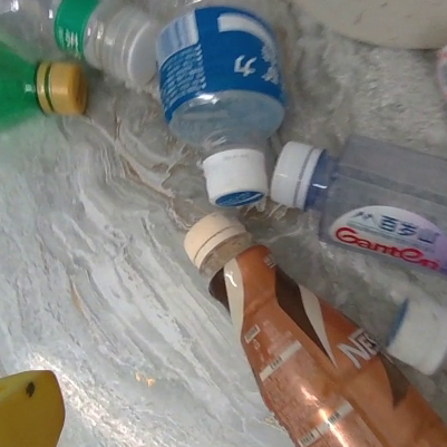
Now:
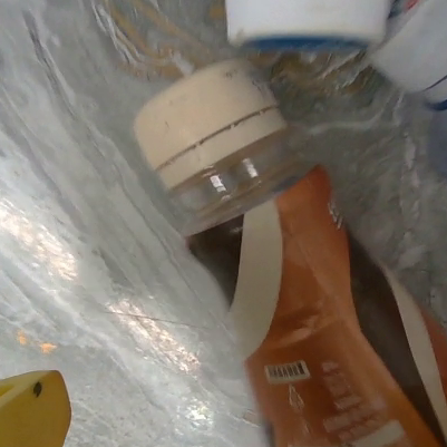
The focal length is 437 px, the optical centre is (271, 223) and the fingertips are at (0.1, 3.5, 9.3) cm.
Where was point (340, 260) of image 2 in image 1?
[269, 277]
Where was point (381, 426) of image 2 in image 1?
[291, 344]
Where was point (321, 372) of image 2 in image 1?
[263, 327]
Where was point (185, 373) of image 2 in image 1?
[225, 390]
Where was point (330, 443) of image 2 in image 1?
[271, 359]
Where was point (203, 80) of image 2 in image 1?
[204, 219]
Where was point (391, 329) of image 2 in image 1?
[295, 302]
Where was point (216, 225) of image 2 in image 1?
[216, 275]
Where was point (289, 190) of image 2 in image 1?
[242, 252]
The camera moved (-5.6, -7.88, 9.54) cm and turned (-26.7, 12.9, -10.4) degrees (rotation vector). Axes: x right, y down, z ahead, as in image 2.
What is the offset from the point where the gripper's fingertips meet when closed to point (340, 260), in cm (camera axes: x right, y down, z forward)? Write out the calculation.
In image 1: (269, 277)
Lens distortion: small
With the camera's turn undone = (269, 277) rotated by (26.7, -12.9, 10.4) degrees = (174, 54)
Parallax in y = 54 - 260 = -206 px
Pixels from centre = 54 - 223 = -169 px
Depth = (focal length * move down - pixels from centre * move ahead) / parallax = (437 * (-7.88) - (-169) * 9.54) / (-206) = (-3443.56 - (-1612.26)) / (-206) = -1831.3 / (-206) = 8.9 cm
Right of the camera = (x - centre x) * depth / focal length = (340 - 271) * 8.9 / 437 = 1.4 cm
Down from the camera = (y - centre y) * depth / focal length = (260 - 223) * 8.9 / 437 = 0.8 cm
From the fingertips = (right, down, depth) - fingertips = (1.4, 0.8, 8.9) - (0.1, 3.5, 9.3) = (1.3, -2.7, -0.4) cm
Between the fingers? no
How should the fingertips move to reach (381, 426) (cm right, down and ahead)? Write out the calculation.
In image 1: (291, 344)
Lens distortion: small
With the camera's turn undone = (291, 344) rotated by (26.7, -12.9, 10.4) degrees = (187, 129)
Parallax in y = 129 - 426 = -297 px
Pixels from centre = 129 - 223 = -94 px
Depth = (focal length * move down - pixels from centre * move ahead) / parallax = (437 * (-7.88) - (-94) * 9.54) / (-297) = (-3443.56 - (-896.76)) / (-297) = -2546.8 / (-297) = 8.6 cm
Right of the camera = (x - centre x) * depth / focal length = (381 - 271) * 8.6 / 437 = 2.2 cm
Down from the camera = (y - centre y) * depth / focal length = (426 - 223) * 8.6 / 437 = 4.0 cm
From the fingertips = (right, down, depth) - fingertips = (2.2, 4.0, 8.6) - (0.1, 3.5, 9.3) = (2.1, 0.5, -0.7) cm
Between the fingers? maybe
